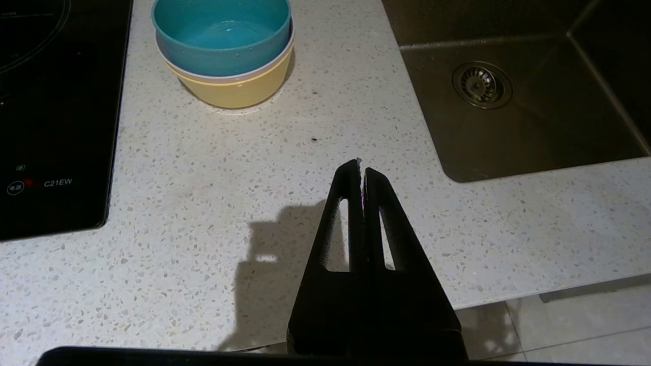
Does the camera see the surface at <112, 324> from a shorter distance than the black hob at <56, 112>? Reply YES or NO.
YES
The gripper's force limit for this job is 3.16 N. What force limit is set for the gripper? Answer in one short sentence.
The gripper's force limit is 3.16 N.
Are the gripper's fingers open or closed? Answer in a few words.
The gripper is closed.
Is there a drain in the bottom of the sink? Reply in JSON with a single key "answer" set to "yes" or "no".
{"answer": "yes"}
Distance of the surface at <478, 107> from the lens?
approx. 0.639m
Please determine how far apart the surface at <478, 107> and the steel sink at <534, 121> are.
approx. 0.106m
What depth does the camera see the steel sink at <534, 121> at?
approx. 0.626m
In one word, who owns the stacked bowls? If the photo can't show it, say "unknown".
Unknown
